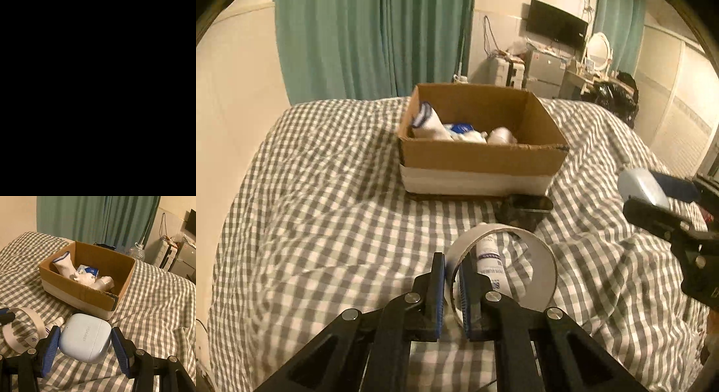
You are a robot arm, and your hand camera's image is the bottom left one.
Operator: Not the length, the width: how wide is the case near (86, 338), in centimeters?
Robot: 4.6
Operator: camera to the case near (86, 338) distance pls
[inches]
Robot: 4.0
